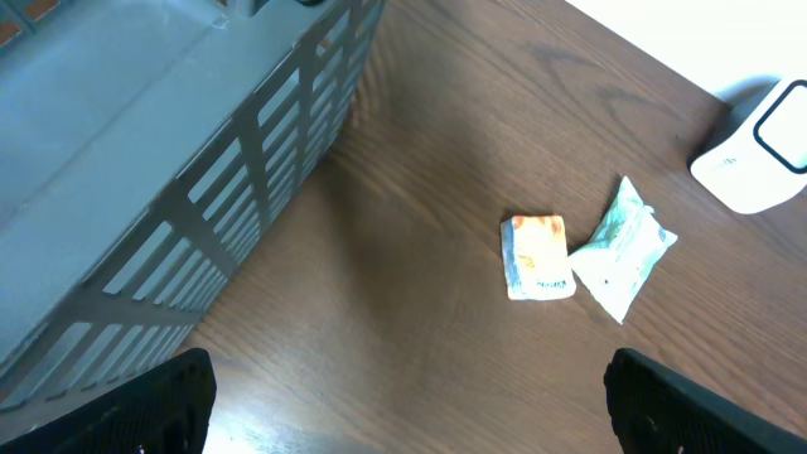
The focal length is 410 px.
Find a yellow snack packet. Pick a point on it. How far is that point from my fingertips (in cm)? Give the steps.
Where the fingertips would meet: pixel (402, 372), depth ≈ 9.5 cm
Yellow snack packet: pixel (539, 278), depth ≈ 36.2 cm
Ahead = object depth - fingertip depth = 36.2 - 9.5 = 26.7 cm
Right of the fingertips ≈ 11.8 cm
Down from the fingertips ≈ 1.0 cm
Distance = sqrt(ahead^2 + right^2 + down^2) = sqrt(26.7^2 + 11.8^2 + 1.0^2) = 29.2 cm
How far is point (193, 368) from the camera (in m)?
0.09
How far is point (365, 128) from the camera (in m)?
0.39
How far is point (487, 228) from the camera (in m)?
0.39
